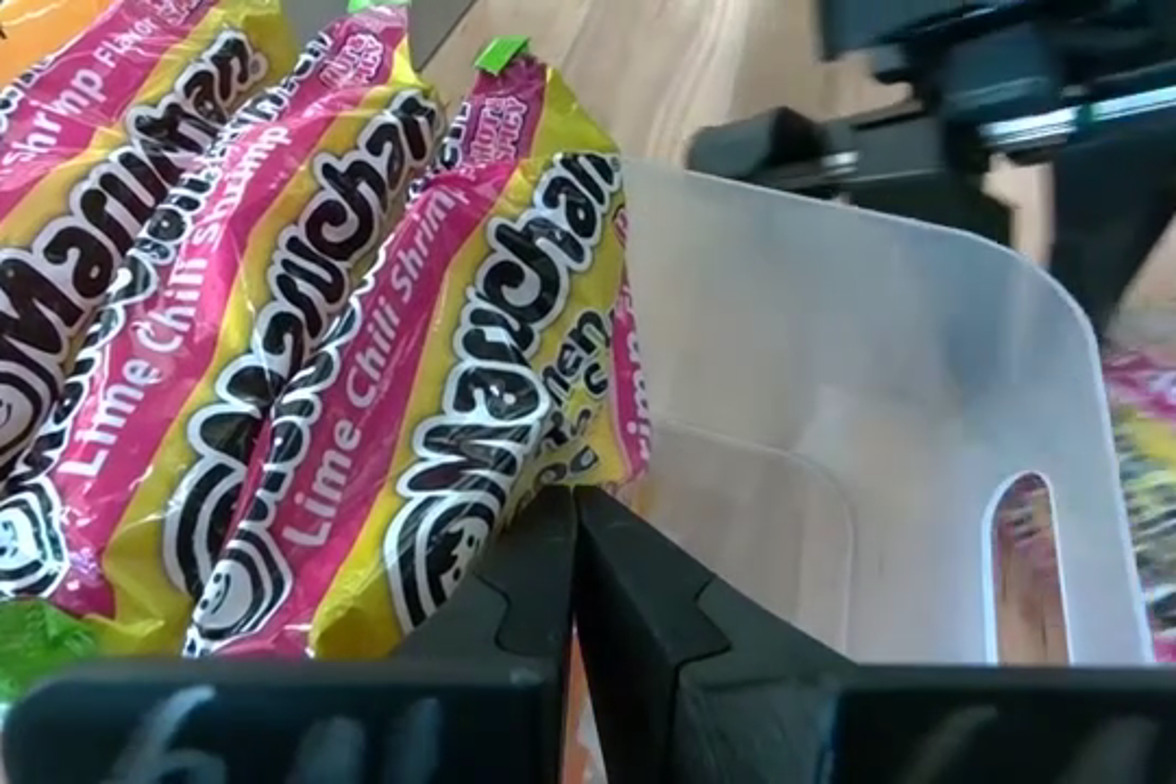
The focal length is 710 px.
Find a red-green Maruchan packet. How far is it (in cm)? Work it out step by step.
Pixel: (454, 377)
Edge pixels: (328, 335), (544, 470)
Span in the image = √((544 − 328)² + (470 − 335)²) = 255 px
True span ≈ 3.4 cm
Distance = focal length × true span / span in the image = 710 × 3.4 / 255 = 9.5 cm
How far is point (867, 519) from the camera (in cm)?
19.7
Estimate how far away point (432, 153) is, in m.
0.12
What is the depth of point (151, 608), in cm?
8.6
